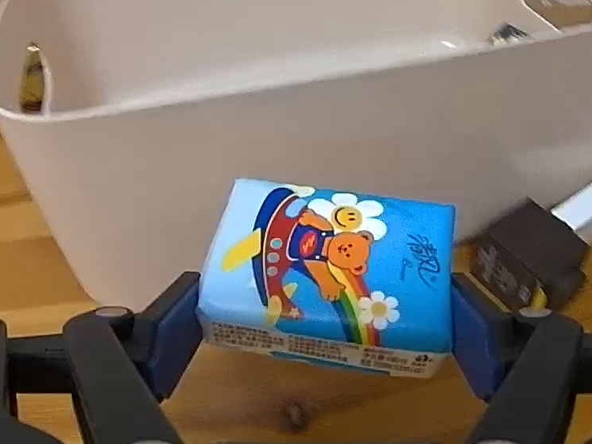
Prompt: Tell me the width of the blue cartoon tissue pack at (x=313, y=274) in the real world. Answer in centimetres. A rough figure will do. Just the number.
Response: 6

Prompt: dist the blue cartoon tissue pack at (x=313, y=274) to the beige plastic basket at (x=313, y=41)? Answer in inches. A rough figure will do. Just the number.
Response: 11

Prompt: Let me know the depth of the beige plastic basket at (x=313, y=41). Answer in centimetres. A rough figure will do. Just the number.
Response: 40

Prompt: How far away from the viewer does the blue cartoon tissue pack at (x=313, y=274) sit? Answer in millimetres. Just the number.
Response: 143

